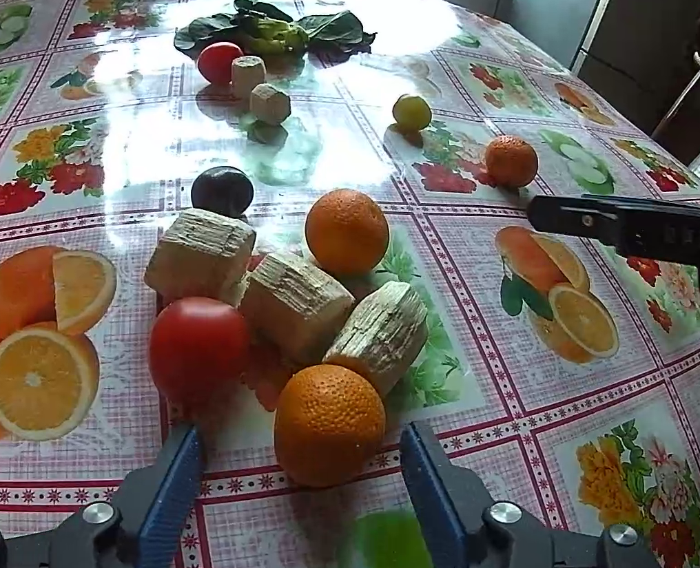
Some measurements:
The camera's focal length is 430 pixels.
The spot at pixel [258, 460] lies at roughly 120 mm from the camera.
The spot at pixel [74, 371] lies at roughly 121 mm from the camera.
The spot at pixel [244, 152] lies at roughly 224 mm from the camera.
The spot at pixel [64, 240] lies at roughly 156 mm from the camera.
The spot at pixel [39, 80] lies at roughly 248 mm from the camera.
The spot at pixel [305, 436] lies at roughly 102 mm from the camera.
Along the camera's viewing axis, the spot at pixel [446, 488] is 84 mm out.
